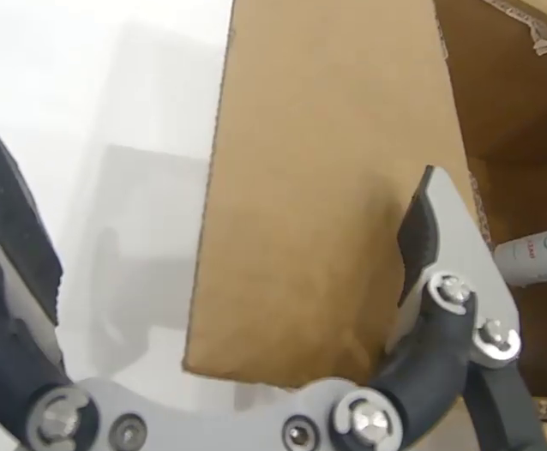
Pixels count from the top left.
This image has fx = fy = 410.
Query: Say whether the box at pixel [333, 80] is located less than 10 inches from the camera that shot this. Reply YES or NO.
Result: YES.
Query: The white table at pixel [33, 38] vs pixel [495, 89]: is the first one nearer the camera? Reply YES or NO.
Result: YES.
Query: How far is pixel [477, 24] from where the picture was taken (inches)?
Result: ~10.4 inches.
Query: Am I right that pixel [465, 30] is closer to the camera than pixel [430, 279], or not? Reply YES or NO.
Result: NO.
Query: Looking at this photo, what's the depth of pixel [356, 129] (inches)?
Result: ~5.6 inches.
